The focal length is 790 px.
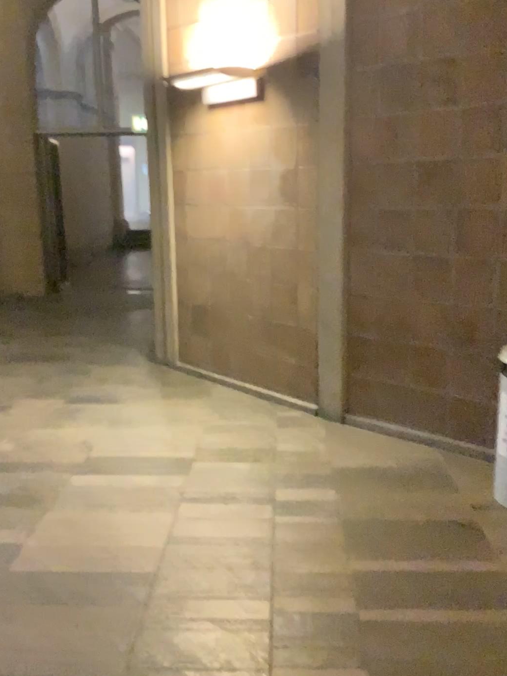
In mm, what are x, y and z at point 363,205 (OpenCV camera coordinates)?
(637, -763, 4551)

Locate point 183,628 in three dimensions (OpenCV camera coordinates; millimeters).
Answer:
(-236, 984, 2661)

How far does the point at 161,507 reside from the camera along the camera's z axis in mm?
3649

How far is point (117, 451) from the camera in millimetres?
4375

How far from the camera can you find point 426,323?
4.39 meters

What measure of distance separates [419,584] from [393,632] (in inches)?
13.9

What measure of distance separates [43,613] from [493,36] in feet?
10.8

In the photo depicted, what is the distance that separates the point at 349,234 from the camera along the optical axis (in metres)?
4.66

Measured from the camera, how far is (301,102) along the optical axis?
4830mm

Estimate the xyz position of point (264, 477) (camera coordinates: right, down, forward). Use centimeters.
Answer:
(6, 71, 400)

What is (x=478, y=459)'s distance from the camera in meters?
4.23

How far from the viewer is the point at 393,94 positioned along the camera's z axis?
4.31 m

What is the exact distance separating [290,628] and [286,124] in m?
3.25

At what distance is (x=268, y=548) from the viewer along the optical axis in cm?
324

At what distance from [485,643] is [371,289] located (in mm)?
2407

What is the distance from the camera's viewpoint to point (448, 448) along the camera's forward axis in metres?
4.36
